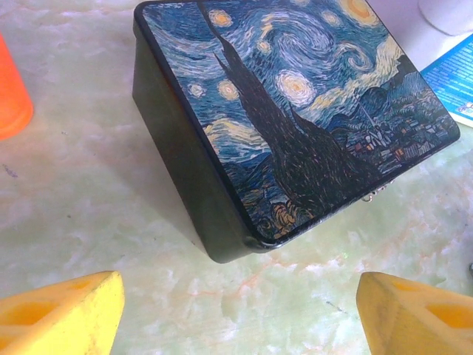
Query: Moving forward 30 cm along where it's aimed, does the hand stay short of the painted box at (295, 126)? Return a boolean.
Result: False
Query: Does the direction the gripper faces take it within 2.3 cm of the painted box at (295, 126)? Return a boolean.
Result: False
